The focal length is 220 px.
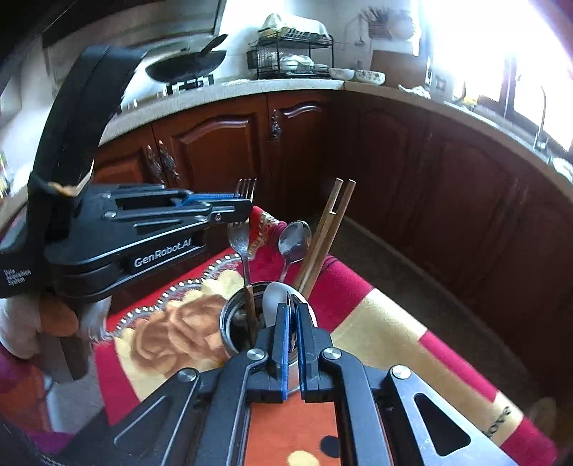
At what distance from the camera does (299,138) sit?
82.8 cm

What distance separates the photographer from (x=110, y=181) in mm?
468

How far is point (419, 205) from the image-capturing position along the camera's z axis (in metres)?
0.791

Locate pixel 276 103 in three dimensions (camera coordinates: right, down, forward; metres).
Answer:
(-0.043, -0.544, 0.658)

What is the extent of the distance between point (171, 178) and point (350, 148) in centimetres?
78.6

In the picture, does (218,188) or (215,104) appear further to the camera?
(218,188)

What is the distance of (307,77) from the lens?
94.7cm

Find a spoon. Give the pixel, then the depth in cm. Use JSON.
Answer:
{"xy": [294, 241], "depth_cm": 18.9}

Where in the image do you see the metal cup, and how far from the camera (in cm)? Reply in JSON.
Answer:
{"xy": [229, 323], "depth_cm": 19.2}

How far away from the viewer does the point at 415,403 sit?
0.052 m

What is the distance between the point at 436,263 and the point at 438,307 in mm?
203

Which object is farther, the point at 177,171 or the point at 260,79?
the point at 260,79

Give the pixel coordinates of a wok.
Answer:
(186,66)

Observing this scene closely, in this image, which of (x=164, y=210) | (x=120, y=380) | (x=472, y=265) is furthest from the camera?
(x=472, y=265)

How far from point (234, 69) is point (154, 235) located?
1.312m

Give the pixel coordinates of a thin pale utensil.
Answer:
(276, 298)

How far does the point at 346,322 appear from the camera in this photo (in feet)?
0.913

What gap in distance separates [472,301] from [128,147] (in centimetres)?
140.6

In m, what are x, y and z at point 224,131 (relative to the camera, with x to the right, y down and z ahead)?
(-0.210, -0.405, 0.623)

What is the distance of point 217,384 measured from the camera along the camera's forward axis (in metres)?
0.063

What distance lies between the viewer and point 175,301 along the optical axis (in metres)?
0.346
